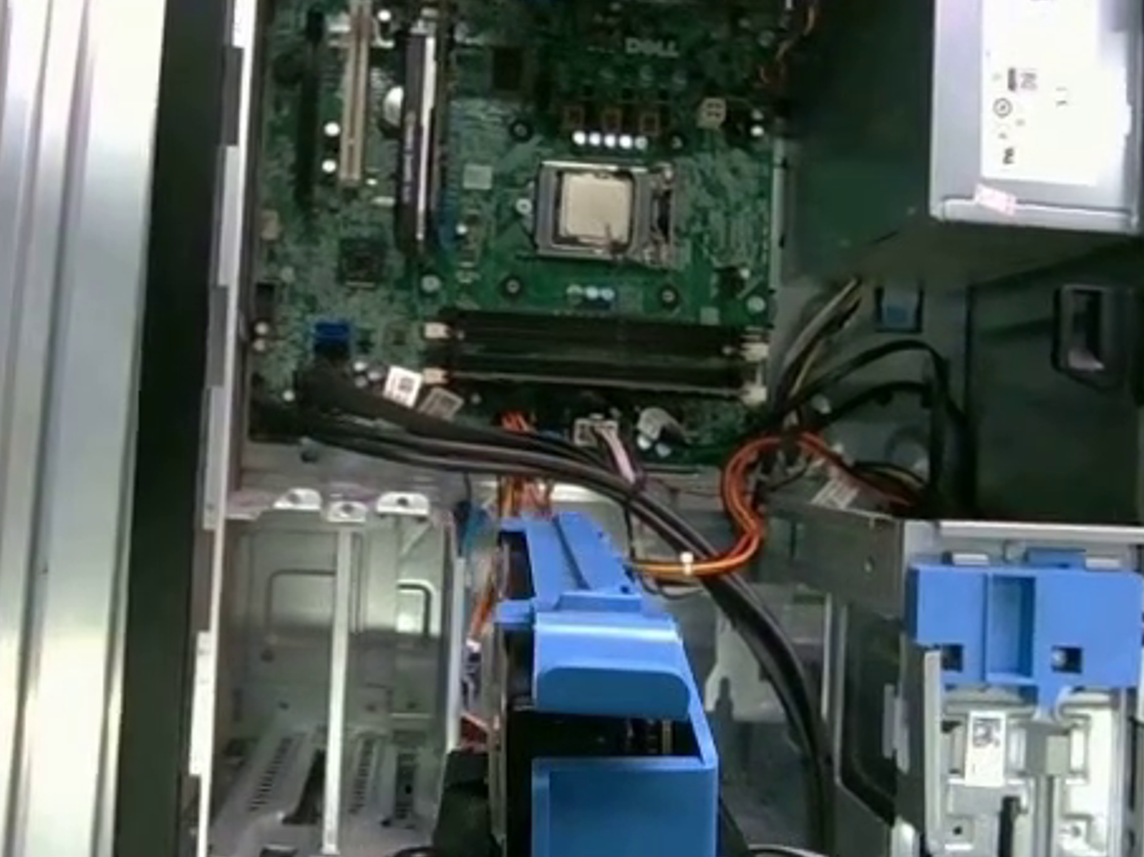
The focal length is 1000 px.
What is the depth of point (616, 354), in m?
0.47
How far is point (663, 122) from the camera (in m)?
0.48
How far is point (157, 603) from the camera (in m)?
0.30
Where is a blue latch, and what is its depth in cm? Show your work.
Position in the image: (1052, 628)
Endpoints: (1026, 568), (1026, 691)
Size in pixels = 691 − 568 = 123 px
True size ≈ 4.1 cm
Depth = focal length × true size / size in pixels = 1000 × 4.1 / 123 = 33.3 cm
